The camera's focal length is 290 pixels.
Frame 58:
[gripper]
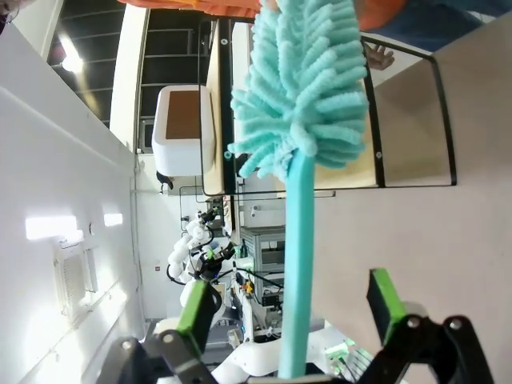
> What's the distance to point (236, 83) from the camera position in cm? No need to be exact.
30cm
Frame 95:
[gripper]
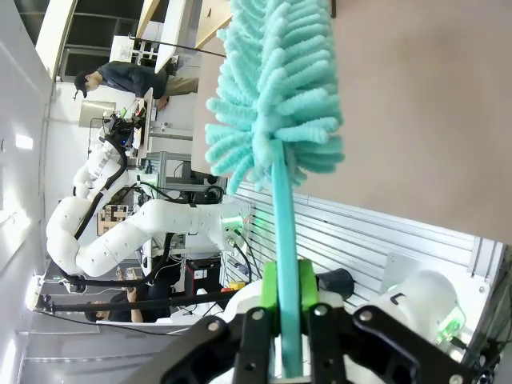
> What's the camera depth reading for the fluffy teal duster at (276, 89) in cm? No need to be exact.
14cm
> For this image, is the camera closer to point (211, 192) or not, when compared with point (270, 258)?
No
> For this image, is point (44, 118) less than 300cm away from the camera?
No
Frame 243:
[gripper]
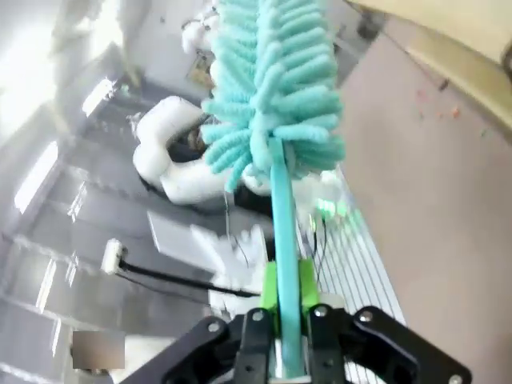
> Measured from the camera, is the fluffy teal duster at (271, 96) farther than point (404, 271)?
No
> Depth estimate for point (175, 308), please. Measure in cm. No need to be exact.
283cm
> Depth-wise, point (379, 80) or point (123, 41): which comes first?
Point (379, 80)
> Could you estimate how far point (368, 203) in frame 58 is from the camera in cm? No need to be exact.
58cm
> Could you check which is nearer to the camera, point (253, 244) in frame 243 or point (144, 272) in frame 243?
Point (144, 272) in frame 243
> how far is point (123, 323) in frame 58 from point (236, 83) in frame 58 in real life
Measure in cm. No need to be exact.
500cm
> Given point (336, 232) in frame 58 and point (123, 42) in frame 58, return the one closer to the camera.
Point (336, 232) in frame 58
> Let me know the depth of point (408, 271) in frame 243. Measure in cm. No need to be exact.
54cm
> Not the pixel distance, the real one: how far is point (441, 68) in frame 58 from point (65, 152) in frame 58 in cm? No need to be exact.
322cm
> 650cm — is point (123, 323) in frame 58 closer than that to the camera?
Yes
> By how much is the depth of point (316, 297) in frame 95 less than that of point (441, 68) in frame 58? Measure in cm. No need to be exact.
22cm
